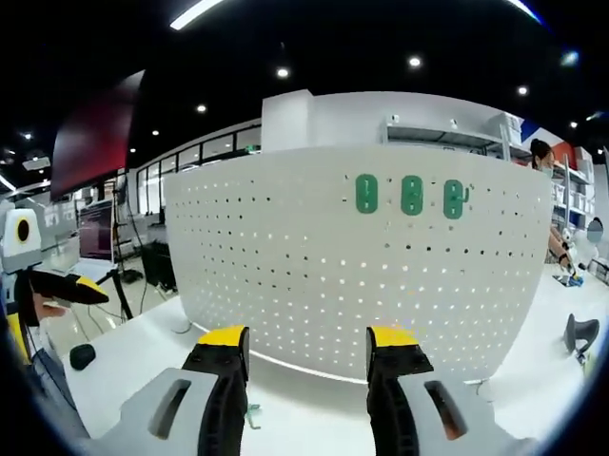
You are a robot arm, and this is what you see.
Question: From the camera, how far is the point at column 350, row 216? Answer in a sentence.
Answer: Measured from the camera, the point at column 350, row 216 is 9.0 inches away.

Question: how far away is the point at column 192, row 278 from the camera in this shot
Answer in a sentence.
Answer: The point at column 192, row 278 appears at a camera distance of 14.7 inches.

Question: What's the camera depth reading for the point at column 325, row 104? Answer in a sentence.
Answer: In camera coordinates, the point at column 325, row 104 has a depth of 95.5 inches.

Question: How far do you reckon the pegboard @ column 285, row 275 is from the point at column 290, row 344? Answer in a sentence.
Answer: The distance from the pegboard @ column 285, row 275 to the point at column 290, row 344 is 5.2 inches.

